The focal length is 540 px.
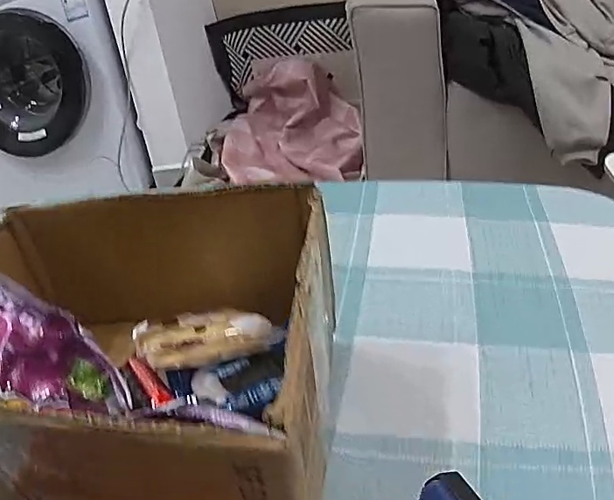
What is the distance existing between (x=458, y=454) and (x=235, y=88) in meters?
2.455

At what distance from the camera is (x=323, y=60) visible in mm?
2408

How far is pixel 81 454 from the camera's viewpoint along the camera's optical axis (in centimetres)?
18.0

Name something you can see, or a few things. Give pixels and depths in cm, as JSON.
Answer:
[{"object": "purple bag", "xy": [33, 351], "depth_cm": 21.5}, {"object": "pale bread pack", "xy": [198, 332], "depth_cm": 27.8}, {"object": "teal-and-white checked cloth", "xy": [522, 351], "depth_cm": 33.4}, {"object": "brown cardboard box", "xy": [172, 494], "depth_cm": 18.4}]

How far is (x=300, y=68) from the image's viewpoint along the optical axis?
2368 millimetres

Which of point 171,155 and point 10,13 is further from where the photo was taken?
point 171,155

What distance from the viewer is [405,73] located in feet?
4.680

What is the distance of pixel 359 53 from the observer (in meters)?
1.410

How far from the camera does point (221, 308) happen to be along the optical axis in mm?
353

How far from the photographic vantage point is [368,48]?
1.409 meters

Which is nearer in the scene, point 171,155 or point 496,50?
point 496,50

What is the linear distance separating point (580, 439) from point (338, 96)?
2.297 m

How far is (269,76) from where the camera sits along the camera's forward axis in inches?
94.78

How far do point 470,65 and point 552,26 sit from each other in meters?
0.301

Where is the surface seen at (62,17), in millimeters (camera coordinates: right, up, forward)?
(-802, 851, 1626)

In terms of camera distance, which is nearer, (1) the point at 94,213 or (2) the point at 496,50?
(1) the point at 94,213

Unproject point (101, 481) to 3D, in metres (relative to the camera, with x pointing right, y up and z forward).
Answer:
(-0.080, -0.092, 0.190)

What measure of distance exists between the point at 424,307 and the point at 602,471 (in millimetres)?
173
